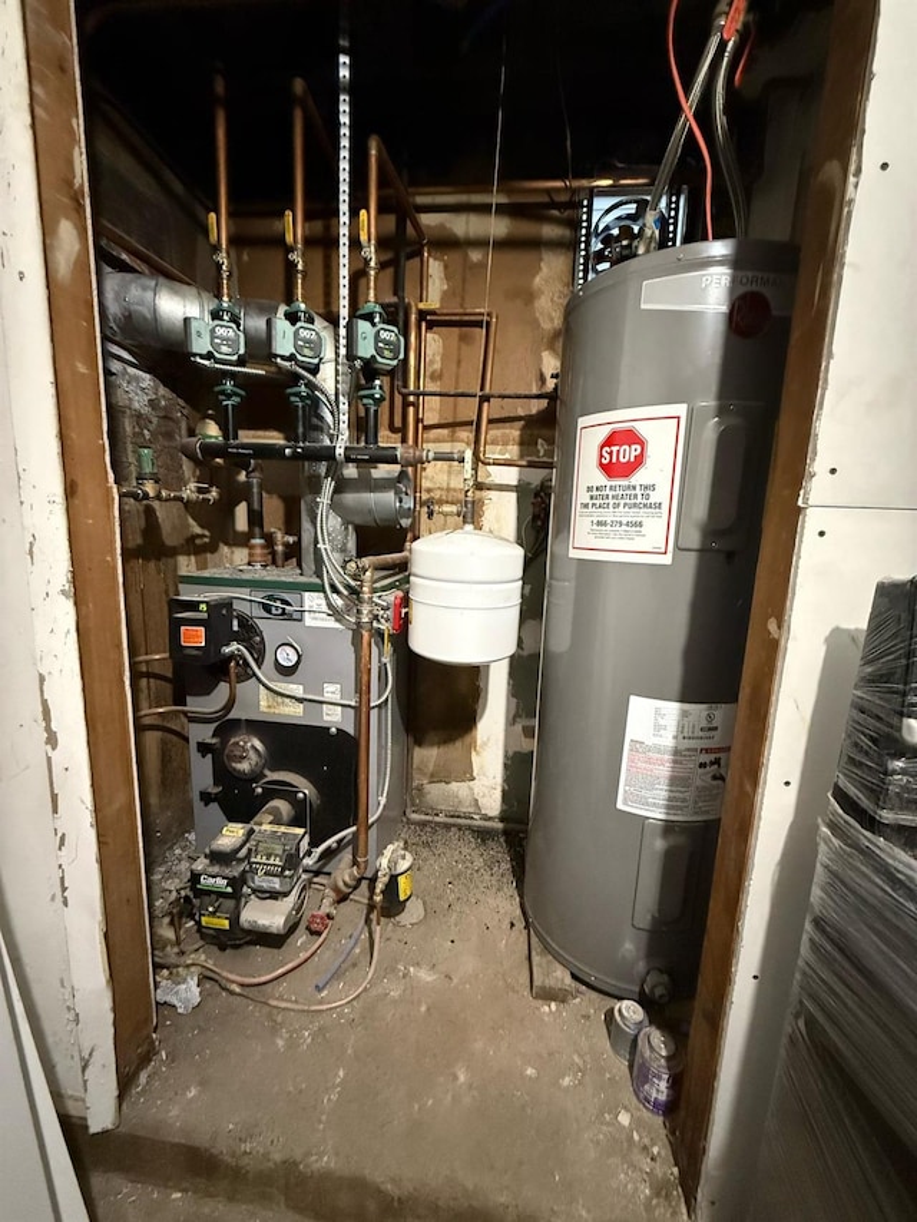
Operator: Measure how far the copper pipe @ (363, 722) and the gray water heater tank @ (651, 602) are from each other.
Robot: about 75.3 cm
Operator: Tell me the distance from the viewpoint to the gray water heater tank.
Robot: about 109.1 cm
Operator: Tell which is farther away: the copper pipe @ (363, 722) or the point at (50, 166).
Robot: the copper pipe @ (363, 722)
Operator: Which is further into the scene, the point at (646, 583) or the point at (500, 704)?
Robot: the point at (500, 704)
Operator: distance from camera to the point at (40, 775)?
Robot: about 92.4 cm
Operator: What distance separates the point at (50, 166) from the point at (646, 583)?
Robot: about 117.1 cm
